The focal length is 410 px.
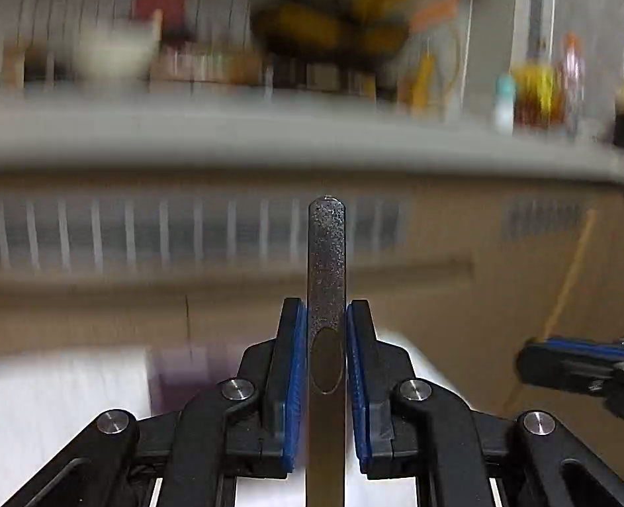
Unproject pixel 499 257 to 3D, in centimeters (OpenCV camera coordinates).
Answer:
(32.2, 1.3, 64.9)

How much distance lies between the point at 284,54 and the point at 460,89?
735 millimetres

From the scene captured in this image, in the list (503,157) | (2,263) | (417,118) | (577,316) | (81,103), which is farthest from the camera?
(577,316)

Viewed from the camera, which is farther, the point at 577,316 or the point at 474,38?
the point at 474,38

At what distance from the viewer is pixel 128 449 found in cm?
6.7

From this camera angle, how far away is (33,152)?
1.017 ft

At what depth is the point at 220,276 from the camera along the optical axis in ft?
1.518

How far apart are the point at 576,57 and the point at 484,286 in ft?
2.386

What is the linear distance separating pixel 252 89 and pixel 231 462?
97.3 cm

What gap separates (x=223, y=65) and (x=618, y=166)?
93.8 cm

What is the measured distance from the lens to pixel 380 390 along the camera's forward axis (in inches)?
3.43

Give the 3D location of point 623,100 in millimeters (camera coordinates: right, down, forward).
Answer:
(735, -333, 701)

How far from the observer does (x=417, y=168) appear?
0.511 metres

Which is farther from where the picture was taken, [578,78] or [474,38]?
[474,38]

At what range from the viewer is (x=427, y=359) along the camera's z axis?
0.670 metres

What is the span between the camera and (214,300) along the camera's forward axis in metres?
0.480

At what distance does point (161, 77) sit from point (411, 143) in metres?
0.662

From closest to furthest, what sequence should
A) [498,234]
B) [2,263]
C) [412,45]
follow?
1. [2,263]
2. [498,234]
3. [412,45]

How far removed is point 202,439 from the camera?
0.232 ft

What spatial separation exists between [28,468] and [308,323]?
0.385 meters

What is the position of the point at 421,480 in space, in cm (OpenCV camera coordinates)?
(2.0, 4.5, 6.8)

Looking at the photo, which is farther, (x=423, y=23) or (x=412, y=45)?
(x=412, y=45)

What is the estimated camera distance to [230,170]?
42.0 centimetres
